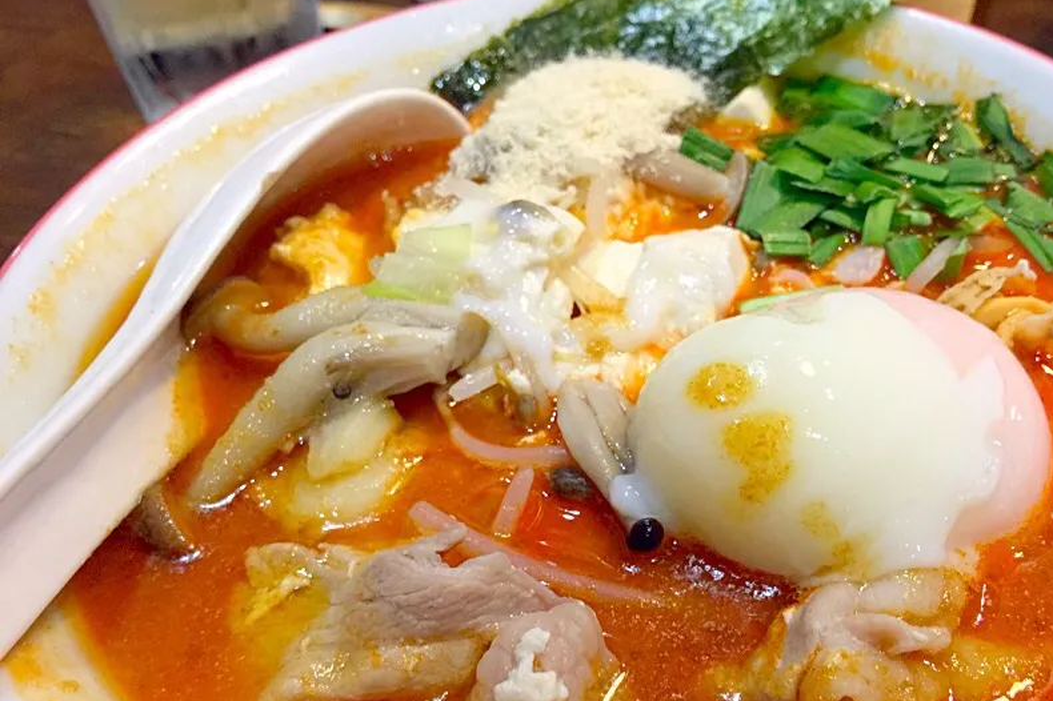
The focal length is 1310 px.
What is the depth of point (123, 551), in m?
0.18
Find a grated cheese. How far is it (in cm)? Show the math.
Position in the image: (575, 124)
Endpoints: (452, 172), (700, 81)
Size in the image = √((700 - 452)² + (172 - 81)²) = 264 px
Real size ≈ 4.7 cm
Distance from the camera = focal length · real size / size in the image = 1310 · 4.7 / 264 = 23.3 cm
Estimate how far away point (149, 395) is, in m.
0.19
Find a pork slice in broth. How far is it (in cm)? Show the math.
Position in the image: (400, 628)
Endpoints: (259, 700), (525, 575)
Size in the image = √((525 - 259)² + (700 - 575)²) = 294 px
Real size ≈ 3.8 cm
Distance from the camera = focal length · real size / size in the image = 1310 · 3.8 / 294 = 16.9 cm
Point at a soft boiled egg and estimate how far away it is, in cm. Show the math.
Position in the image: (841, 437)
Endpoints: (633, 437), (1049, 433)
Size in the image = √((1049 - 633)² + (437 - 433)²) = 416 px
Real size ≈ 5.6 cm
Distance from the camera = focal length · real size / size in the image = 1310 · 5.6 / 416 = 17.6 cm
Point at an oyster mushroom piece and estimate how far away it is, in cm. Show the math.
Position in the image: (325, 383)
Endpoints: (187, 492), (469, 316)
Size in the image = √((469 - 187)² + (492 - 316)²) = 332 px
Real size ≈ 4.9 cm
Distance from the camera = focal length · real size / size in the image = 1310 · 4.9 / 332 = 19.3 cm
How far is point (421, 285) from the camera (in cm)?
20.9
